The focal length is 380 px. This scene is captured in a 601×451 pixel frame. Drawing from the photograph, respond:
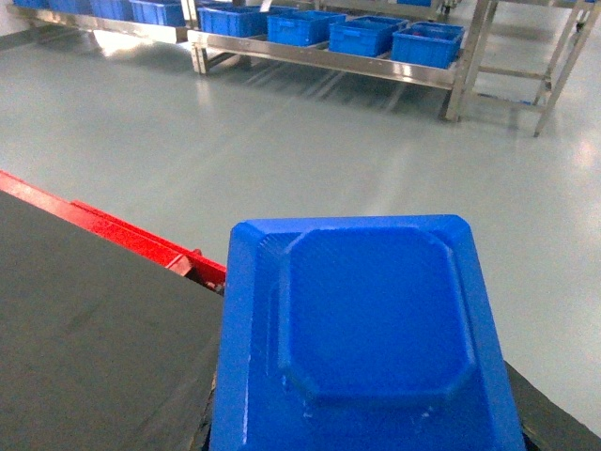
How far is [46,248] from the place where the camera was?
0.49 metres

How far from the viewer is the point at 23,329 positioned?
397 millimetres

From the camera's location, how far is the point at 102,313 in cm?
41.3

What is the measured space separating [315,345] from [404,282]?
0.02 meters

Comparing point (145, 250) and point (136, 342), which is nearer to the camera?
point (136, 342)

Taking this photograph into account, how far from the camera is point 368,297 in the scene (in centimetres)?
6.4

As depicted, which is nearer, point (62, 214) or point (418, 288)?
point (418, 288)

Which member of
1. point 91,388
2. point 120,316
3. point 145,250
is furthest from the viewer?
point 145,250

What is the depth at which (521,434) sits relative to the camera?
6.2 centimetres

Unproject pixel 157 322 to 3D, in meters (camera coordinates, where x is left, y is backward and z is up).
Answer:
(0.163, -0.406, -0.094)

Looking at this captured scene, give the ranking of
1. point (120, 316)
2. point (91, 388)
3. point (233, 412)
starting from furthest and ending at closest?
1. point (120, 316)
2. point (91, 388)
3. point (233, 412)

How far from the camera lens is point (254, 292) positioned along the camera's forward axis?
2.56 inches

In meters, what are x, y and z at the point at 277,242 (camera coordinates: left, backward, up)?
(0.006, -0.069, -0.001)

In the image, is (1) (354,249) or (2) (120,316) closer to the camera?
(1) (354,249)

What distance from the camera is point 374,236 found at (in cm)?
6.9

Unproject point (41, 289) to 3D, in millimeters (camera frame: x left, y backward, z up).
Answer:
(311, -437, -64)

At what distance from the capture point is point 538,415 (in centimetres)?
6.6

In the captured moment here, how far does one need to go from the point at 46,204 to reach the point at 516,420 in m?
0.66

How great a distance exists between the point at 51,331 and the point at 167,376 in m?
0.14

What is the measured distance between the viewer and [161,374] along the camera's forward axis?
1.191 ft

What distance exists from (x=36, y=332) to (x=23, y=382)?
0.06 m

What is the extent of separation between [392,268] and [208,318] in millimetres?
377

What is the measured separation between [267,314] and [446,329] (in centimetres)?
3.0
